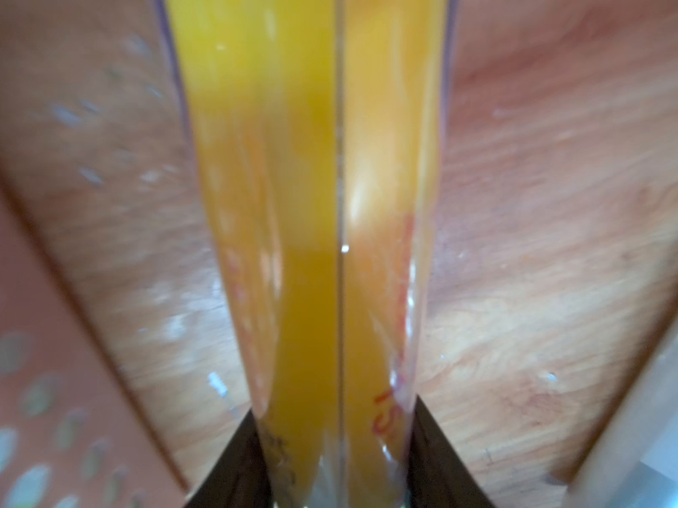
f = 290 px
I need to know which is nearer the camera, pixel (x=197, y=362) or pixel (x=18, y=451).

pixel (x=18, y=451)

Is pixel (x=633, y=357) farther from the camera than pixel (x=437, y=252)?

yes

Please tell me the depth of pixel (x=13, y=252) as seen from the camera. Round it.

0.08 m

Say the depth of pixel (x=663, y=129). Round it.

0.09 m

Tell me the distance between pixel (x=18, y=451) and pixel (x=504, y=105). Round it.

0.15 m

Depth to pixel (x=504, y=105), please. Round it.

0.08 m

Estimate, in the real 3D scene, the distance from pixel (x=437, y=252) to pixel (x=663, y=129). Round it.

0.08 m

